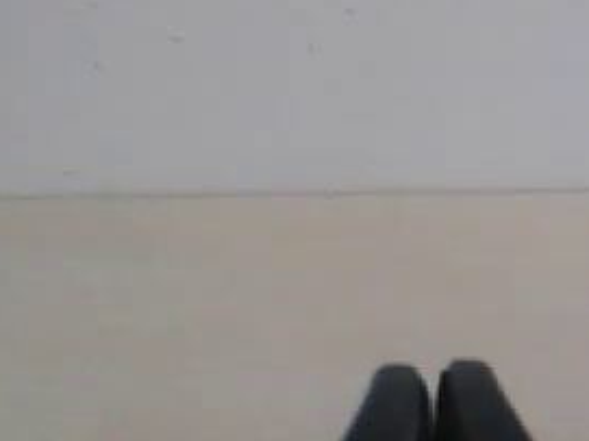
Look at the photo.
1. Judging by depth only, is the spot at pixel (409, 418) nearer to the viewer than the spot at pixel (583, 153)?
Yep
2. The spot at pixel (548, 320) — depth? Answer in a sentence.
From the lens, the spot at pixel (548, 320) is about 57.3 cm away.
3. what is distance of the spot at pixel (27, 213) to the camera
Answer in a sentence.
The distance between the lens and the spot at pixel (27, 213) is 69.8 cm.
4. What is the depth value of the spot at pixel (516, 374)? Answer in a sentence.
The spot at pixel (516, 374) lies at roughly 53.4 cm from the camera.
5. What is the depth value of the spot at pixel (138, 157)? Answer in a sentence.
Relative to the camera, the spot at pixel (138, 157) sits at a depth of 69.6 cm.
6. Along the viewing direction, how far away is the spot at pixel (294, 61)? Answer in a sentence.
From the viewpoint of this photo, the spot at pixel (294, 61) is 65.2 cm away.
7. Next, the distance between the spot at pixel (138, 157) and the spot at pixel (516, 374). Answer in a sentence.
The estimated distance from the spot at pixel (516, 374) to the spot at pixel (138, 157) is 28.9 cm.
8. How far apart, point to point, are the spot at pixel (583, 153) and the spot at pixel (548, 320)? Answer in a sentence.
The distance separating the spot at pixel (583, 153) and the spot at pixel (548, 320) is roughly 15.2 cm.
